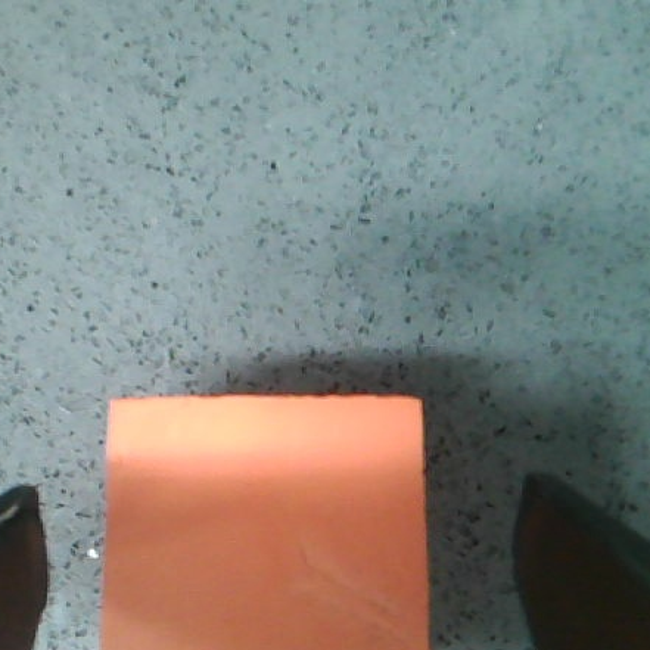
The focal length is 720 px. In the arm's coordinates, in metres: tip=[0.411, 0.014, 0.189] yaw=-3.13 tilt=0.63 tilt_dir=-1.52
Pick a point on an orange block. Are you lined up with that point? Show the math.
Orange block: pixel (264, 581)
Going straight down, the gripper lands at: (299, 535)
Gap right in the picture ≈ -0.006 m
Gap up in the picture ≈ -0.007 m
Picture right, in the arm's axes = (cos(yaw), sin(yaw)) = (cos(-3.13), sin(-3.13)) = (-1.000, -0.012)
Picture up, in the arm's axes = (-sin(yaw), cos(yaw)) = (0.012, -1.000)
Move = gap right × picture right + gap up × picture up = -0.006 × (-1.000, -0.012) + (-0.007) × (0.012, -1.000) = (0.006, 0.007) m
New position = tip + move = (0.411, 0.014) + (0.006, 0.007) = (0.417, 0.021) m
Distance to move = √(0.006² + 0.007²) = 0.009 m
Lined up (within 0.02 m)? 0.009 < 0.02, so yes
